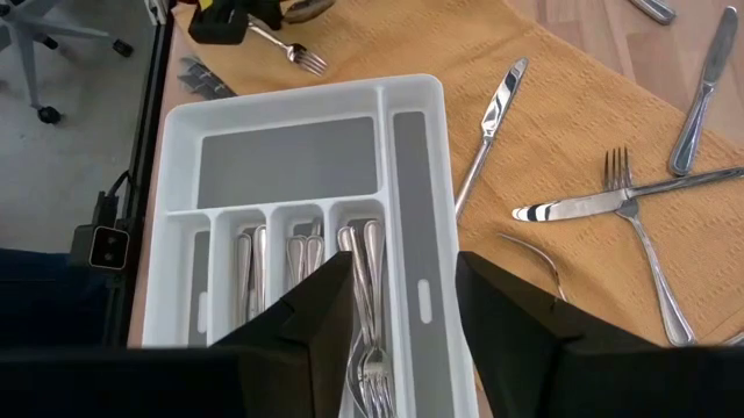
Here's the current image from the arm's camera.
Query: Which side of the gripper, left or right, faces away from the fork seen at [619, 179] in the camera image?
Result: Left.
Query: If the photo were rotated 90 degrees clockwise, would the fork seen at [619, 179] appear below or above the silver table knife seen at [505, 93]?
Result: Below.
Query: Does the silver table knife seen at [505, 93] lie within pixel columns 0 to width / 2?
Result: No.
